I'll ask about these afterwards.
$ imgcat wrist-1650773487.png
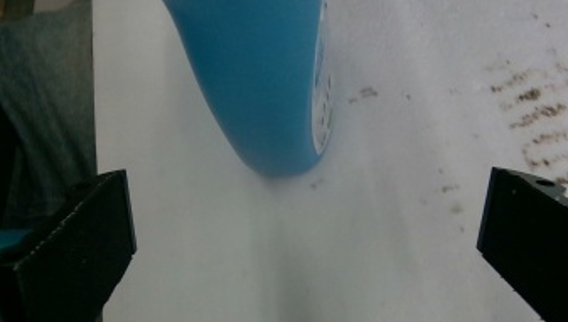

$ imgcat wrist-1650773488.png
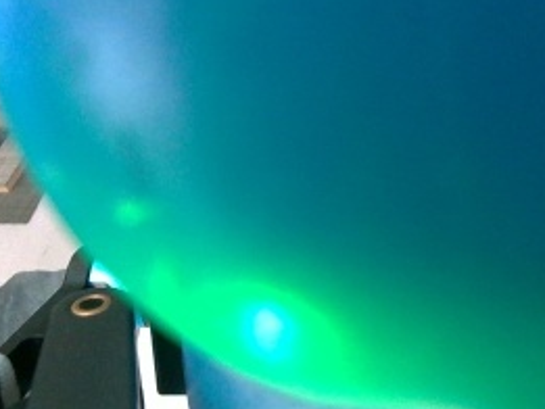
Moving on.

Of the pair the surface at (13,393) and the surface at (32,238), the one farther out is the surface at (32,238).
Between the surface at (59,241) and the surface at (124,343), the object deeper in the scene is the surface at (59,241).
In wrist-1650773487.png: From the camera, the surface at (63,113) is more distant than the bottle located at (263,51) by 215mm.
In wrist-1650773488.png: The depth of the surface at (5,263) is 1116mm.
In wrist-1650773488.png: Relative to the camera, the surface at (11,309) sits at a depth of 335mm.
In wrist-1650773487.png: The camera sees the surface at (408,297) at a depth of 168mm.
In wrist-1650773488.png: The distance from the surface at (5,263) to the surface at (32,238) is 88mm.
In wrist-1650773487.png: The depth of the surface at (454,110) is 195mm.
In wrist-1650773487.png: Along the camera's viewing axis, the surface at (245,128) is 140mm out.
